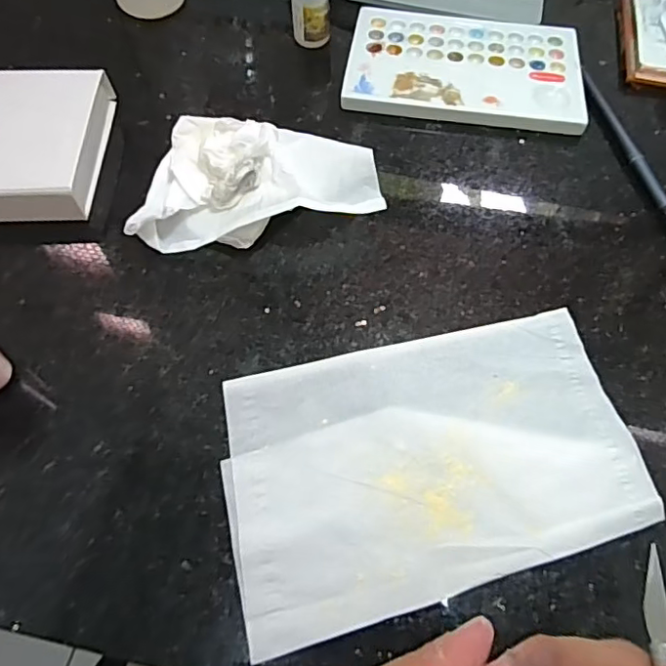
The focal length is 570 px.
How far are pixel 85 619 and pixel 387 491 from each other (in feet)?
0.40

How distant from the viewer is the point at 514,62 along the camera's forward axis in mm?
346

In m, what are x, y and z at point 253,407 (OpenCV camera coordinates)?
(-0.035, 0.031, 0.267)

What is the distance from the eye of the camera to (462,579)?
23.7 centimetres

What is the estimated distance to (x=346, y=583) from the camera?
239mm

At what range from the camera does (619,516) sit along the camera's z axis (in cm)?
24.3

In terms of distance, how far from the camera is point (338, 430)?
26.2 centimetres

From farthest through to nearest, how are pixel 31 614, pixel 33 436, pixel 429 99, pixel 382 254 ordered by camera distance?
1. pixel 429 99
2. pixel 382 254
3. pixel 33 436
4. pixel 31 614

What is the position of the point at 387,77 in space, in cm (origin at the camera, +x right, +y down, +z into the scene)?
(3.5, -16.4, 34.0)

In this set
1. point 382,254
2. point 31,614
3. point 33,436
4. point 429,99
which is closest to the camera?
point 31,614

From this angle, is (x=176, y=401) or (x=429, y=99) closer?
(x=176, y=401)

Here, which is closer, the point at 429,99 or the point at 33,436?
the point at 33,436

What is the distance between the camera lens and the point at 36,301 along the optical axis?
0.962 feet

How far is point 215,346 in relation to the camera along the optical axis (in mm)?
281

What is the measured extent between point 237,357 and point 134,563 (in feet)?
0.29

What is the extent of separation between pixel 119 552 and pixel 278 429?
7.5 centimetres

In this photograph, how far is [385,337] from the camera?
11.03 inches

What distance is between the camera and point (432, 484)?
0.826 ft

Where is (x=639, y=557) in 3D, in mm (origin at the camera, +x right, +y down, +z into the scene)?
(125, 89, 240)

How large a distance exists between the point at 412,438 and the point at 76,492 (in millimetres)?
141

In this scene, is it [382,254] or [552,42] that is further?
[552,42]

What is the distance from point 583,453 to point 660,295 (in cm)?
10.2

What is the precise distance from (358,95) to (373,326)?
153mm
